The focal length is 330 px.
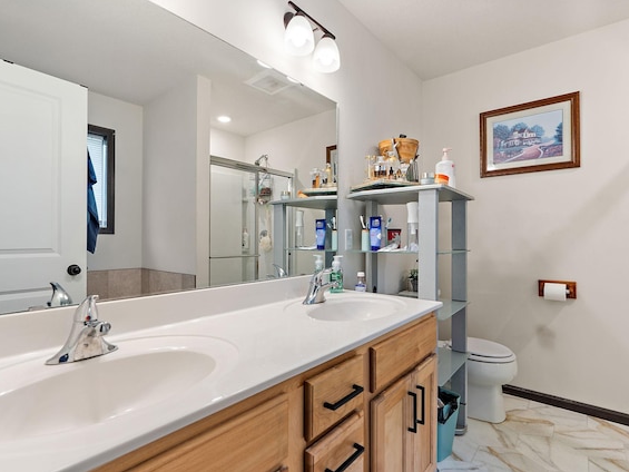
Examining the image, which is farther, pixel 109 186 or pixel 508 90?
pixel 508 90

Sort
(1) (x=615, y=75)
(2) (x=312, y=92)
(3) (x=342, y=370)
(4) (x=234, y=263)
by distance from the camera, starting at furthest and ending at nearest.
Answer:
1. (1) (x=615, y=75)
2. (2) (x=312, y=92)
3. (4) (x=234, y=263)
4. (3) (x=342, y=370)

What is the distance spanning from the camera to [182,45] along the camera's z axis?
1119 millimetres

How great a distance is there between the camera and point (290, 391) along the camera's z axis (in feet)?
2.36

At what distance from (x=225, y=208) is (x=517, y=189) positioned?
6.86 ft

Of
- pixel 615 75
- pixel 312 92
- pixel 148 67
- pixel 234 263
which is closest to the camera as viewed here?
pixel 148 67

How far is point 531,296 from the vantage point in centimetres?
232

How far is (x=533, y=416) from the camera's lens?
6.92 feet

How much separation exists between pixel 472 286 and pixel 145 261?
2.33m

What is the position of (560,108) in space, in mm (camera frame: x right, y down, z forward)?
(1619, -840, 2217)

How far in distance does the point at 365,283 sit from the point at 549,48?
79.4 inches

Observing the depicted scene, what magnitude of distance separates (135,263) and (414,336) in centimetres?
99

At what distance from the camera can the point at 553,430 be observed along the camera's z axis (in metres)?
1.97

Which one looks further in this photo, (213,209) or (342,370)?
(213,209)

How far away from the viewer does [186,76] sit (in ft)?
3.76

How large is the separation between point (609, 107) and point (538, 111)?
365mm

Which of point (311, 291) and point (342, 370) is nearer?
point (342, 370)

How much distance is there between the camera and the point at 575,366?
2174 mm

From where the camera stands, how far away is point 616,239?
6.71ft

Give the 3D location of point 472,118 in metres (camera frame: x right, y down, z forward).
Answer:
(1.20, -0.89, 2.54)

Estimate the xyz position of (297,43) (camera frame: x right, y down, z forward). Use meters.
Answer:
(-0.07, -0.83, 1.44)

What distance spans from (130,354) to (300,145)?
1.16 metres

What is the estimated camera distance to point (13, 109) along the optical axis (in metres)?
0.78
